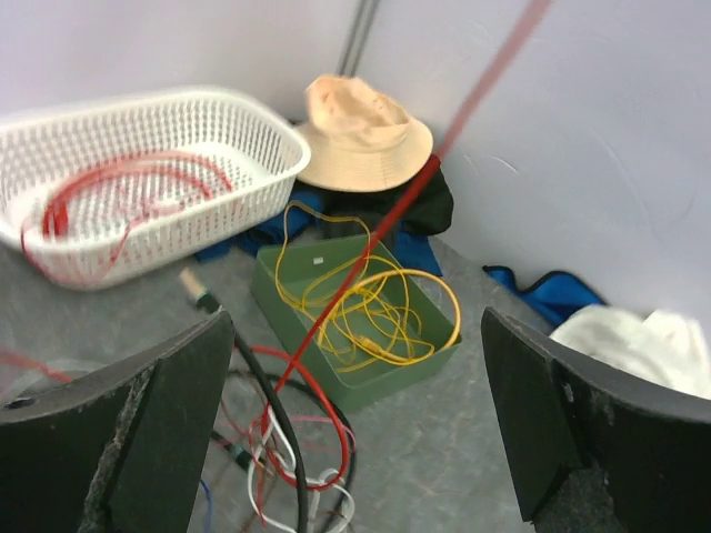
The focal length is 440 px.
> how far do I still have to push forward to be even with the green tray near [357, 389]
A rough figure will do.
4 in along the approach axis.
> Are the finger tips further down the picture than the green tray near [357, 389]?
No.
